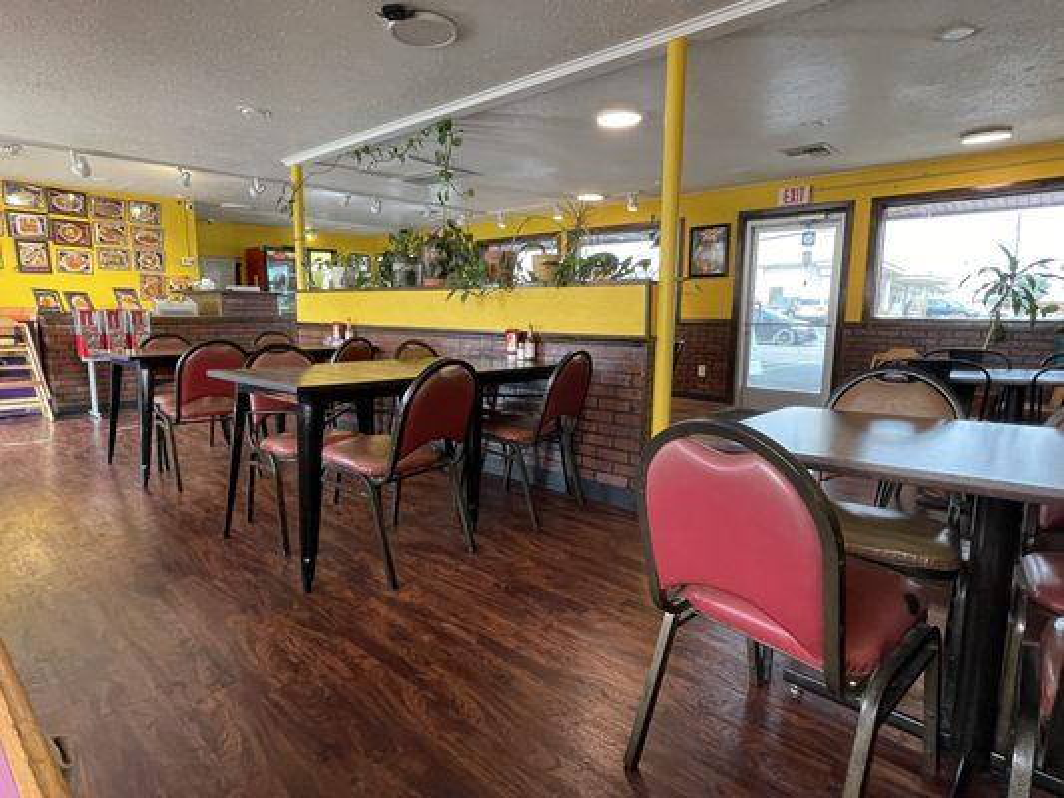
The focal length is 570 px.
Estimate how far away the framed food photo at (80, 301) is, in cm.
663.5
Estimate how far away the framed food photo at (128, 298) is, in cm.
695.9
